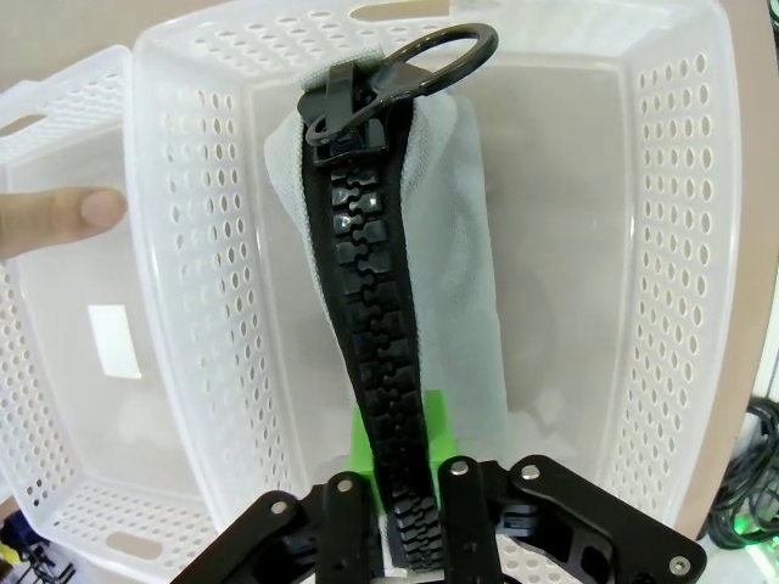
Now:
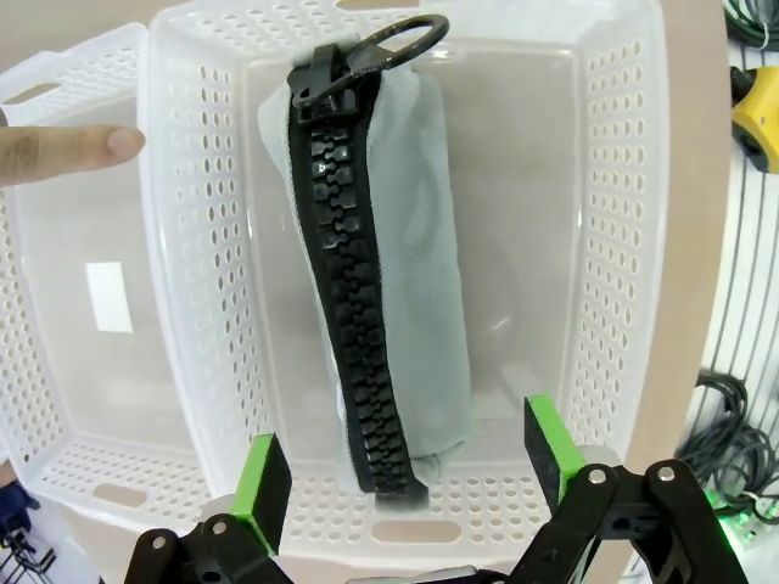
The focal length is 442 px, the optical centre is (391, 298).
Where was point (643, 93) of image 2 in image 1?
[710, 116]
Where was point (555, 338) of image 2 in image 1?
[601, 385]
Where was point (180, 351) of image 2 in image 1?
[187, 418]
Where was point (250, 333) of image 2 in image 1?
[266, 386]
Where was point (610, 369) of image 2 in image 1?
[664, 424]
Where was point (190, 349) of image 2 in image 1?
[198, 415]
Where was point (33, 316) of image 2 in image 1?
[37, 357]
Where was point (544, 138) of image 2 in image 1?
[591, 164]
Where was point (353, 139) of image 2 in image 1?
[384, 183]
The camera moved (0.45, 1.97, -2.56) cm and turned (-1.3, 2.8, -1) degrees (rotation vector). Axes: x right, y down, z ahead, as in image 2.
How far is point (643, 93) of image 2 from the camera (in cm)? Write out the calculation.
In image 1: (710, 116)
Lens distortion: too large to triangulate
Estimated depth ≈ 14.9 cm
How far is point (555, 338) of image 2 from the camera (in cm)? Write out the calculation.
In image 1: (601, 385)
Lens distortion: too large to triangulate
Estimated depth ≈ 25.0 cm
